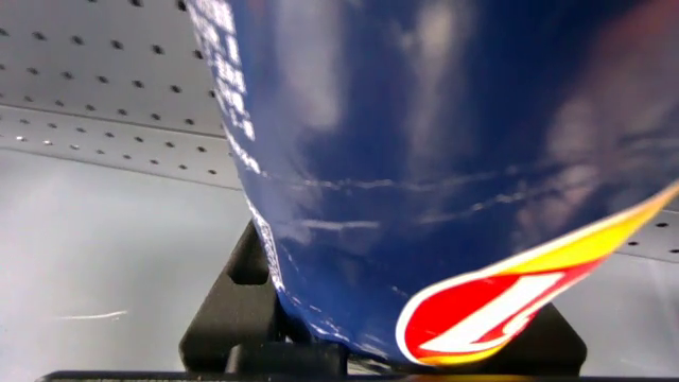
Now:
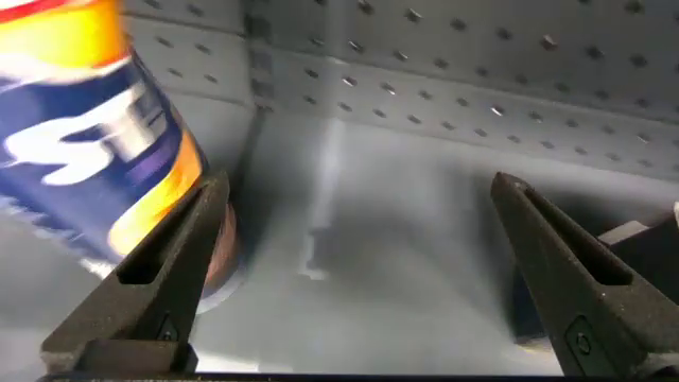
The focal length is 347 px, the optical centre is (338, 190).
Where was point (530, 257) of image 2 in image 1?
on the gripper
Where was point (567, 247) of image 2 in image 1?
on the gripper
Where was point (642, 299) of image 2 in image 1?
on the gripper
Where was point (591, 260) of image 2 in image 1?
on the gripper
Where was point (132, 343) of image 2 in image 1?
on the gripper
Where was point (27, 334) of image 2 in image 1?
out of view
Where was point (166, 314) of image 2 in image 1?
on the gripper
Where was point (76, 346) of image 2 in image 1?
on the gripper
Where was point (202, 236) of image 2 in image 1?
on the gripper
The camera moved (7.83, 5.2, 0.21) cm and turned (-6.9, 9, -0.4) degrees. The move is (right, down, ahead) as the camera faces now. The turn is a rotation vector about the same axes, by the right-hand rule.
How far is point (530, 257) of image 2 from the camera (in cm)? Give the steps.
Match in image 1: it moves with the camera, so can't triangulate
Estimated depth ≈ 9.7 cm
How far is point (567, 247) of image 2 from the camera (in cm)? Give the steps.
Match in image 1: it moves with the camera, so can't triangulate
Estimated depth ≈ 8.4 cm
